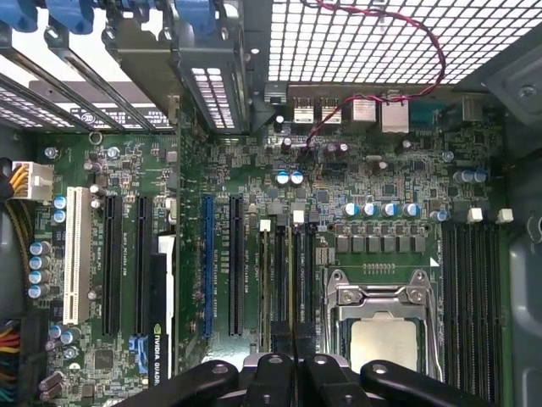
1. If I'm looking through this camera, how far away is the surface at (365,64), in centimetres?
17 centimetres
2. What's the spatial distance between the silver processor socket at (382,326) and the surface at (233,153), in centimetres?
15 centimetres
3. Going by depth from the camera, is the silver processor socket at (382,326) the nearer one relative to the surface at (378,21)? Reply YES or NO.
NO
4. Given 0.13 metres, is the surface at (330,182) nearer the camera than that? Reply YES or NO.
NO
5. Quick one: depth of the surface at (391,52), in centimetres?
16 centimetres
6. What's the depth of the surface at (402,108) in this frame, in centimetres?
20 centimetres
